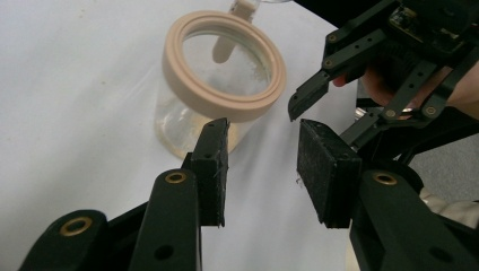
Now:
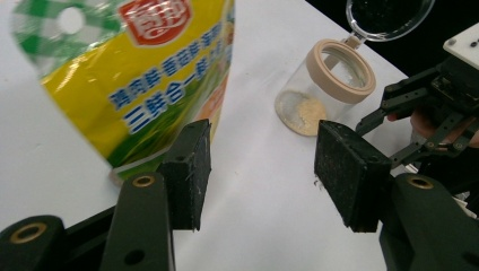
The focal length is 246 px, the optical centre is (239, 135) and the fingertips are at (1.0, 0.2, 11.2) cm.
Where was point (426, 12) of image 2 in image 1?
out of view
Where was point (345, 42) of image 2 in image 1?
[230, 11]
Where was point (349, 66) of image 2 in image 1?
[247, 48]
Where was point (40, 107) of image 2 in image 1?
out of view
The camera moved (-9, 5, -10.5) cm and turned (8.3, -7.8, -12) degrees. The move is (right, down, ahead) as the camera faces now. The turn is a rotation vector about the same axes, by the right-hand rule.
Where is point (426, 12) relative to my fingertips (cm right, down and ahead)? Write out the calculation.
In image 1: out of view, so can't triangulate
Estimated depth: about 24.6 cm
Right of the camera: about 18.9 cm
Down from the camera: about -12.4 cm
From the fingertips = (right, down, depth) - fingertips = (18.9, -12.4, 24.6) - (1.0, 0.2, 11.2) = (17.9, -12.6, 13.4) cm
Would closing now pinch that exact spot? no
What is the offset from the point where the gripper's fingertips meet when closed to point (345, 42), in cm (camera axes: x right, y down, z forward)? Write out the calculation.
In image 1: (230, 11)
Lens distortion: small
Without the rotation = (230, 11) rotated by (-8.3, 7.8, 12) degrees = (284, 56)
Disparity in x = 284 - 345 = -61 px
Pixels from centre = 284 - 239 = 45 px
Depth = (focal length * move right - pixels from centre * move ahead) / disparity = (246 * (-9) - 45 * (-10.5)) / (-61) = (-2214 - (-472.5)) / (-61) = -1741.5 / (-61) = 28.5 cm
Right of the camera = (x - centre x) * depth / focal length = (345 - 239) * 28.5 / 246 = 12.3 cm
Down from the camera = (y - centre y) * depth / focal length = (42 - 135) * 28.5 / 246 = -10.8 cm
From the fingertips = (right, down, depth) - fingertips = (12.3, -10.8, 28.5) - (1.0, 0.2, 11.2) = (11.3, -11.0, 17.3) cm
Would closing now pinch that exact spot? no
